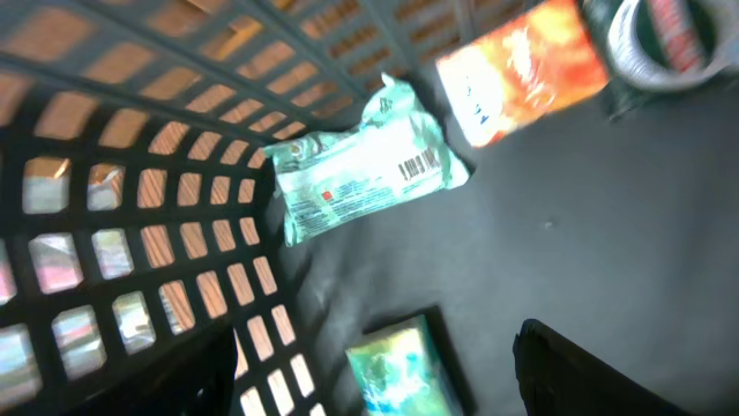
> Does the TCP fall short of the barcode after 8.1 cm along its heading? Yes or no?
yes
> is it lined up with the barcode within 5 cm or not
Yes or no?
yes
> Teleop check — nudging the hand 23 cm forward, would it still be short of the green-and-white plastic packet at (x=352, y=172)? Yes or no?
no
> How much do the fingers need to go left or right to get in line with the green-and-white plastic packet at (x=352, y=172)? [centimeters]
left: 1.1 cm
